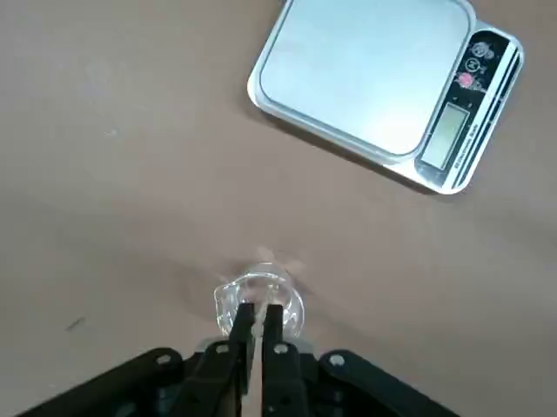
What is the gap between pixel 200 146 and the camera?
11.75 inches

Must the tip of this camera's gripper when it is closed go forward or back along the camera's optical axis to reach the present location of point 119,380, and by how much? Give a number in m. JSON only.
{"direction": "back", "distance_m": 0.064}

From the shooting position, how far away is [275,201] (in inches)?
11.74

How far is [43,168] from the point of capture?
298 mm

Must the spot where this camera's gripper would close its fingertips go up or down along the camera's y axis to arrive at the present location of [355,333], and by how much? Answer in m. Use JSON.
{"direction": "down", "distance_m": 0.055}

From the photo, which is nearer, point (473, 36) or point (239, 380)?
point (239, 380)

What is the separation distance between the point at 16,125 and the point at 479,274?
434mm

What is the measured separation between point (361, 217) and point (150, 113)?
0.686ft

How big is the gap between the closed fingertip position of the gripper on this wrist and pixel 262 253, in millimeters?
143

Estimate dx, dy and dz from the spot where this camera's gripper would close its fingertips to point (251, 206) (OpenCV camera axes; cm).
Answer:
(-1.7, -5.7, 14.2)

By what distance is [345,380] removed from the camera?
0.093 m

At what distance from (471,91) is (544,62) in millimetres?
85

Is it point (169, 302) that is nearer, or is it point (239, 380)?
point (239, 380)

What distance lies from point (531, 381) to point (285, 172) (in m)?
0.287

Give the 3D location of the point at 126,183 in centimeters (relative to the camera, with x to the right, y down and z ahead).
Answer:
(-13.6, -2.6, 29.8)

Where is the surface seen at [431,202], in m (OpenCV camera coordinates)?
(0.134, -0.009, 0.298)

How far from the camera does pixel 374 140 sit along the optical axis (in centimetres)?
26.5

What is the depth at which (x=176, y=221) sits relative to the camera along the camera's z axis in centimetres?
29.8

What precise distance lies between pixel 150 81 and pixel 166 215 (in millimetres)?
120

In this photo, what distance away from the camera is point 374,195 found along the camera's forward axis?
298mm

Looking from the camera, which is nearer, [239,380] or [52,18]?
[239,380]

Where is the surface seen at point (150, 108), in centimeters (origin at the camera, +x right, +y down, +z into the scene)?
(-11.5, -9.4, 29.9)

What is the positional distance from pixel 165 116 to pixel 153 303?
0.166 meters

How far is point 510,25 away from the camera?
299 mm

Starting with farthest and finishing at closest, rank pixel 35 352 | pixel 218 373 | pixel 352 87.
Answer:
pixel 35 352 → pixel 352 87 → pixel 218 373

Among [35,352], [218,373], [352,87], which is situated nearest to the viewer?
[218,373]

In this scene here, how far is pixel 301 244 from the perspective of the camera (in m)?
0.298
